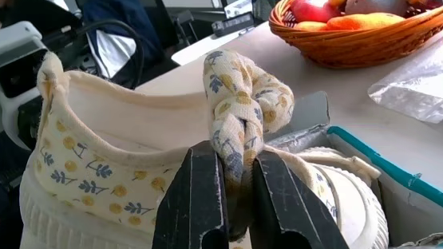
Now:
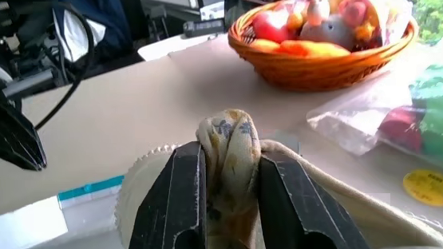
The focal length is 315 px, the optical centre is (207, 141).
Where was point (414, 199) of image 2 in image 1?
out of view
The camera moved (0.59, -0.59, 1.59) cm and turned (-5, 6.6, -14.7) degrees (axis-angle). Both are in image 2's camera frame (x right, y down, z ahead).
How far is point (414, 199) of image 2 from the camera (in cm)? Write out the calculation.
In image 1: out of view, so can't triangulate
Estimated depth ≈ 28.6 cm
